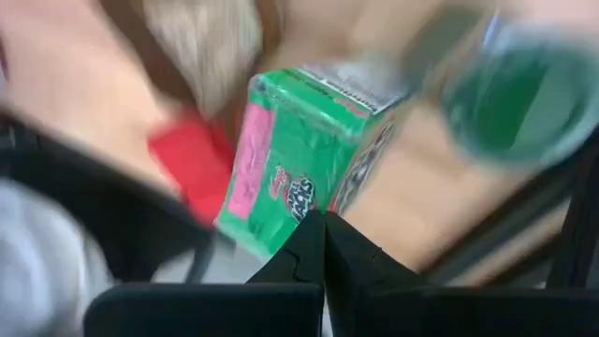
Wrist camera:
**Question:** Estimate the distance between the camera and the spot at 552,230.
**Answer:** Approx. 21.9 centimetres.

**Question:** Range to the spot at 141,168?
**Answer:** Approx. 28.9 centimetres.

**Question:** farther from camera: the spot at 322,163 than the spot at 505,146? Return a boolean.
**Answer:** False

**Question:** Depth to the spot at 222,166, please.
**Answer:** Approx. 16.3 centimetres.

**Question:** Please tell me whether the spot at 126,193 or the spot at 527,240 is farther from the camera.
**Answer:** The spot at 126,193.

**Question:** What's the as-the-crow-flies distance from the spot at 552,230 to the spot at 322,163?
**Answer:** Approx. 21.2 centimetres.

